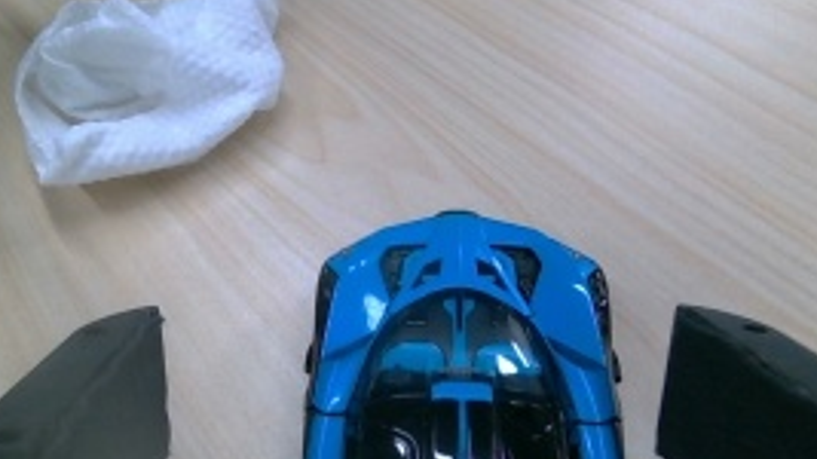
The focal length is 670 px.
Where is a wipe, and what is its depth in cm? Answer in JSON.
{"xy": [148, 74], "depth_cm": 20.9}
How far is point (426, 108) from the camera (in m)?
0.23
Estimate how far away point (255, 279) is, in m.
0.19
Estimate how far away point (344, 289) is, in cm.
15.2
